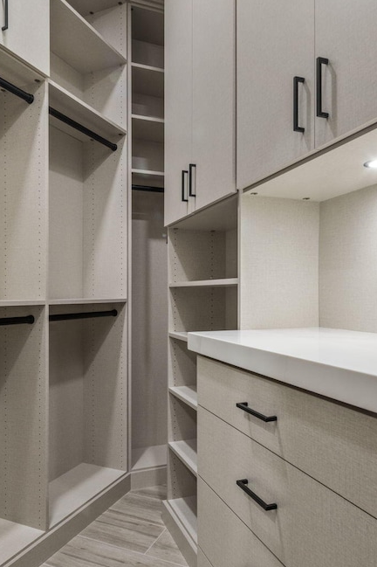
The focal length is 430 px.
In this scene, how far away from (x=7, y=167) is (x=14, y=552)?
158 cm

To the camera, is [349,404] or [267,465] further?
[267,465]

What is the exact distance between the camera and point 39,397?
1.84m

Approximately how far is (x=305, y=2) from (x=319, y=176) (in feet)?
1.39

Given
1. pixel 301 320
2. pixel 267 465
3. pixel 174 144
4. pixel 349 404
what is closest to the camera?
pixel 349 404

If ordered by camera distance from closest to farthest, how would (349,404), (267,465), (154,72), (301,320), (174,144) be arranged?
1. (349,404)
2. (267,465)
3. (301,320)
4. (174,144)
5. (154,72)

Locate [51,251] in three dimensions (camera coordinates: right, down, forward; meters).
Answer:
(-0.73, -0.17, 2.31)

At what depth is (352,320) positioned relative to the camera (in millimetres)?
1401

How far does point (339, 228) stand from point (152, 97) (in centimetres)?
189

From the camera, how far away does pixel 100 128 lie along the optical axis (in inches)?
93.4

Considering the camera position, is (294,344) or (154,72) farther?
(154,72)

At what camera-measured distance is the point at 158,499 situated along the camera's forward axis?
234 centimetres

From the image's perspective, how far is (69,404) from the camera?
2.46m

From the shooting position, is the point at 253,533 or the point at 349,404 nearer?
the point at 349,404

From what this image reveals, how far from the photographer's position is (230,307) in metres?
2.24

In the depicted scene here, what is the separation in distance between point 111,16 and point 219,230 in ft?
4.51

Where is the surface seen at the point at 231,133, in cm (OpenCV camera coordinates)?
(14, -50, 146)

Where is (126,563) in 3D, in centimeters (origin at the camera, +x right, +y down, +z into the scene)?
(-26, 115, 177)

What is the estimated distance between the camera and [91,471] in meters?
2.43

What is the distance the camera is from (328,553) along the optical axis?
0.67 meters

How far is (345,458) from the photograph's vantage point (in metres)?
0.64

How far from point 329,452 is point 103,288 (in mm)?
1913

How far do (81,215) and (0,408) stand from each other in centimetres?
116
